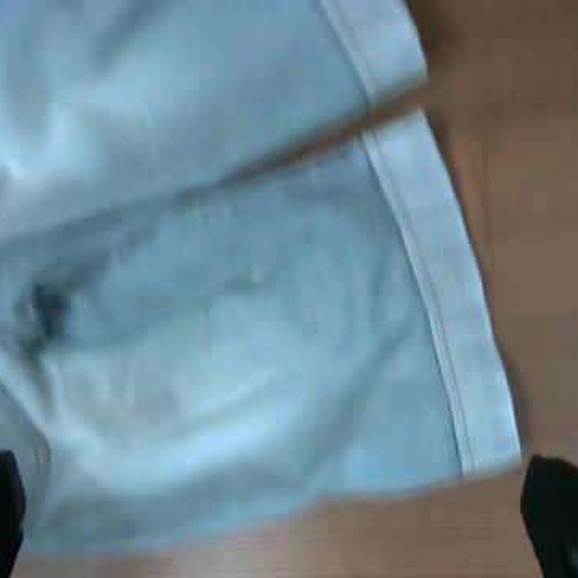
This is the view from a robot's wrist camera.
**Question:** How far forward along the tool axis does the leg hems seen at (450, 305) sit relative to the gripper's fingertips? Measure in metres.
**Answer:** about 0.189 metres

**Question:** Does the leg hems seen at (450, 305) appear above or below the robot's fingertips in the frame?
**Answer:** above

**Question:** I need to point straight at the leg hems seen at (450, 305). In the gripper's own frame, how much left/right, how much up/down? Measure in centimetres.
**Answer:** right: 9.2 centimetres, then down: 5.9 centimetres

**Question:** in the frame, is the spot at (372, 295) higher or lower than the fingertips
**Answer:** higher

